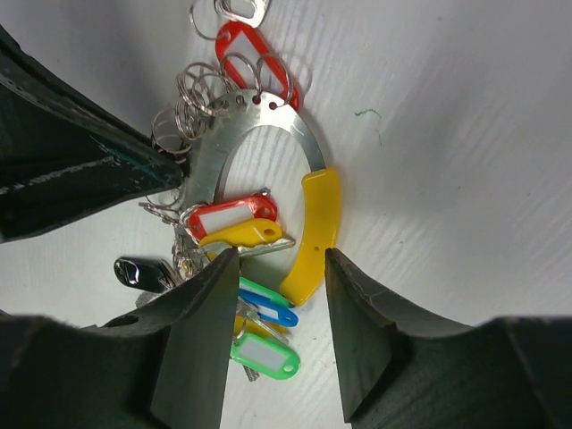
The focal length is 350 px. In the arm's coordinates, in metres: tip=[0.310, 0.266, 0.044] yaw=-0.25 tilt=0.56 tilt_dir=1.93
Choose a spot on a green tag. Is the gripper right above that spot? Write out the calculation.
Green tag: at (269, 357)
Going straight down, the gripper lands at: (302, 224)
Gap right in the picture: about -0.019 m
Gap up in the picture: about -0.096 m
Picture right, in the arm's axes = (cos(yaw), sin(yaw)) = (cos(-0.25), sin(-0.25)) = (0.969, -0.247)
Picture up, in the arm's axes = (-sin(yaw), cos(yaw)) = (0.247, 0.969)
Move = gap right * picture right + gap up * picture up = -0.019 * (0.969, -0.247) + (-0.096) * (0.247, 0.969) = (-0.042, -0.088) m
Target = tip + move = (0.310, 0.266) + (-0.042, -0.088) = (0.268, 0.178) m
Length of the move = sqrt((-0.042)^2 + (-0.088)^2) = 0.098 m
Lined up (within 0.02 m)? 0.098 >= 0.02, so no
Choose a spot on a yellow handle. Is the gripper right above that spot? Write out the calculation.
Yellow handle: at (323, 194)
Going straight down, the gripper lands at: (302, 224)
Gap right in the picture: about 0.010 m
Gap up in the picture: about 0.018 m
Picture right, in the arm's axes = (cos(yaw), sin(yaw)) = (cos(-0.25), sin(-0.25)) = (0.969, -0.247)
Picture up, in the arm's axes = (-sin(yaw), cos(yaw)) = (0.247, 0.969)
Move = gap right * picture right + gap up * picture up = 0.010 * (0.969, -0.247) + 0.018 * (0.247, 0.969) = (0.014, 0.015) m
Target = tip + move = (0.310, 0.266) + (0.014, 0.015) = (0.324, 0.281) m
Length of the move = sqrt(0.014^2 + 0.015^2) = 0.021 m
Lined up (within 0.02 m)? 0.021 >= 0.02, so no
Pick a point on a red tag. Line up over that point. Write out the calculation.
Red tag: at (233, 27)
Going straight down, the gripper lands at: (302, 224)
Gap right in the picture: about -0.034 m
Gap up in the picture: about 0.089 m
Picture right, in the arm's axes = (cos(yaw), sin(yaw)) = (cos(-0.25), sin(-0.25)) = (0.969, -0.247)
Picture up, in the arm's axes = (-sin(yaw), cos(yaw)) = (0.247, 0.969)
Move = gap right * picture right + gap up * picture up = -0.034 * (0.969, -0.247) + 0.089 * (0.247, 0.969) = (-0.011, 0.095) m
Target = tip + move = (0.310, 0.266) + (-0.011, 0.095) = (0.299, 0.361) m
Length of the move = sqrt((-0.011)^2 + 0.095^2) = 0.096 m
Already lined up (within 0.02 m)? 0.096 >= 0.02, so no
